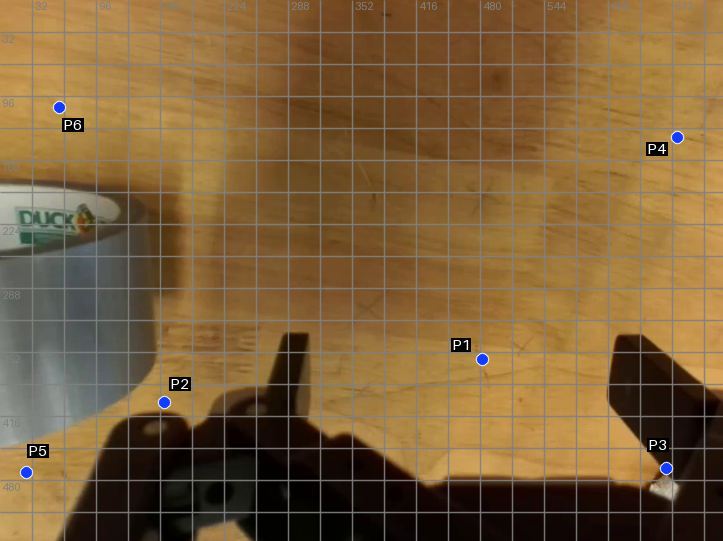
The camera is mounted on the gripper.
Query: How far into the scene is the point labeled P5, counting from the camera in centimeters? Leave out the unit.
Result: 23.5
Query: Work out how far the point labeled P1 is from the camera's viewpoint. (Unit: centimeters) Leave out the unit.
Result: 25.3
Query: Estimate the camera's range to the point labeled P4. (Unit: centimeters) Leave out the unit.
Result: 23.0
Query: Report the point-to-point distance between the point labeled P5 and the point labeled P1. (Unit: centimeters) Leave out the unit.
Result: 20.1
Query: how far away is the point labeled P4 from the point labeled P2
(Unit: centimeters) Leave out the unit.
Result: 23.5
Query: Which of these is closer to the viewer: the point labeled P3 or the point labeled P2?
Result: point labeled P3
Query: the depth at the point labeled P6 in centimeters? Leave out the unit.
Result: 18.8
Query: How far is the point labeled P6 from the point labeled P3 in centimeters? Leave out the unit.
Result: 20.7
